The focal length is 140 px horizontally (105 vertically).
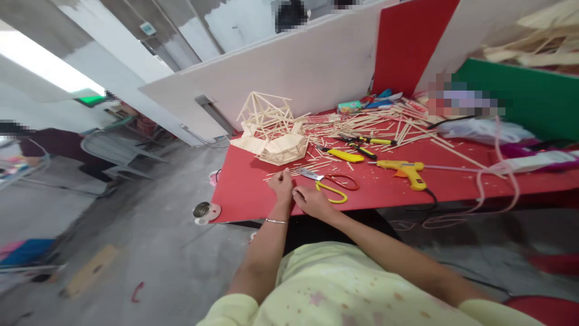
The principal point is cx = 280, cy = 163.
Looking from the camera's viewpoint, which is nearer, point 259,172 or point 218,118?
point 259,172

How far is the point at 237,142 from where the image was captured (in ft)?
1.578

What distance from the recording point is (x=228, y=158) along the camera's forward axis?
25.52 inches

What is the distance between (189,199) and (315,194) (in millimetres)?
1573

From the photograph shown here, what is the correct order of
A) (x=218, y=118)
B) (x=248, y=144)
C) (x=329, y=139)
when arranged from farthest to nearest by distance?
1. (x=218, y=118)
2. (x=329, y=139)
3. (x=248, y=144)

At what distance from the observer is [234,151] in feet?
2.194

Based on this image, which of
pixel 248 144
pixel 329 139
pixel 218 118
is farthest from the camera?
pixel 218 118

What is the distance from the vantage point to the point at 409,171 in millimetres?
382

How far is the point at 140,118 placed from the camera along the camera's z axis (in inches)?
103.10

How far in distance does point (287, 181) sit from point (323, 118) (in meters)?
0.461

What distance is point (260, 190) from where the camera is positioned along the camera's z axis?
0.534 metres

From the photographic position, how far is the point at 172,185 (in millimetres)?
1781

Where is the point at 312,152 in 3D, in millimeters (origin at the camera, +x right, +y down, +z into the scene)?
(126, -57, 555)

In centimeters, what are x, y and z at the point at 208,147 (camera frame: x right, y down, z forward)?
(-119.3, -36.5, 239.1)

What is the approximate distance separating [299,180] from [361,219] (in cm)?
34.1

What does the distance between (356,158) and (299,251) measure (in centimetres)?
40.5

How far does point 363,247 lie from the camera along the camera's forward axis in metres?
0.301

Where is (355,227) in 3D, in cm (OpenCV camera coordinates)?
(16.9, 19.0, 31.7)

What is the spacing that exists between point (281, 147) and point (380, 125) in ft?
1.416

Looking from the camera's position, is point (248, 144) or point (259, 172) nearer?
point (248, 144)

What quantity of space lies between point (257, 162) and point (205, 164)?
1.587m

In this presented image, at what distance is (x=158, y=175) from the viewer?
2.046 meters
